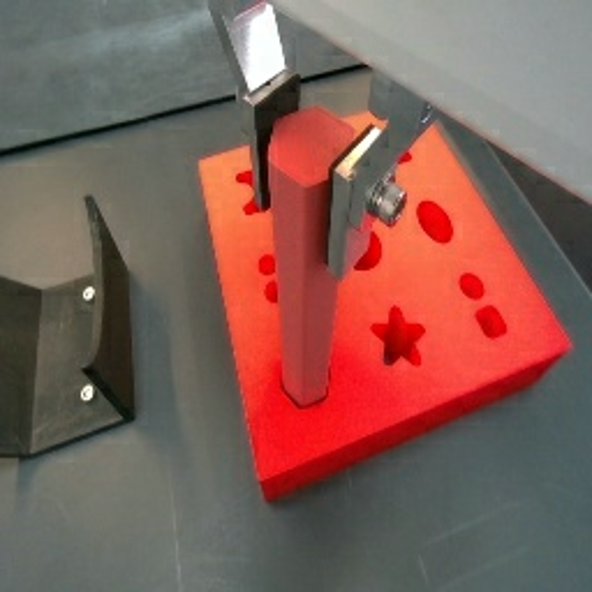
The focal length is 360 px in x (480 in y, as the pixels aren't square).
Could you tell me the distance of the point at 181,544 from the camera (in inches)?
9.64

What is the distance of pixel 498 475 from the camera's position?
26.1 cm

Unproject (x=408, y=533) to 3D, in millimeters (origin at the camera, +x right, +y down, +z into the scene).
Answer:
(82, 122, 246)

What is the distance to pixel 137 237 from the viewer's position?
1.189 feet

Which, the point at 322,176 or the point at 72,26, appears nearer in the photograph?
the point at 322,176

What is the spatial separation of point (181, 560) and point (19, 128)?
41.3 centimetres

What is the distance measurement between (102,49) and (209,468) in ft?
1.267

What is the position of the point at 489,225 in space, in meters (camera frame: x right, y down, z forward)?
(0.166, -0.044, 0.298)

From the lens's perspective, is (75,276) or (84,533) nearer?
(84,533)

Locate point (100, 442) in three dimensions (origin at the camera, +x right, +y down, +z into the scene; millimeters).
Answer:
(-145, 85, 275)

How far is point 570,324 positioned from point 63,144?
0.549 meters

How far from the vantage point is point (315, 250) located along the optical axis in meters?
0.136

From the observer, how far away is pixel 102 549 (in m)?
0.244

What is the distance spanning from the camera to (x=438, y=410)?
24.2 cm

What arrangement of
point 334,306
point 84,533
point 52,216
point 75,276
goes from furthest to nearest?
point 52,216 > point 75,276 > point 84,533 > point 334,306

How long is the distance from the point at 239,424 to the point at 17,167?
0.353 meters

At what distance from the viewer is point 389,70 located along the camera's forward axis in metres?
0.080

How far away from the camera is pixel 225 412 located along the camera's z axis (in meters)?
0.284

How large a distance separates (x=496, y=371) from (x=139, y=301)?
292 millimetres

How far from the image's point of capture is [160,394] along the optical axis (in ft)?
0.956

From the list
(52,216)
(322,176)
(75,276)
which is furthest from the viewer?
(52,216)

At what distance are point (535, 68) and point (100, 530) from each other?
29.8 centimetres
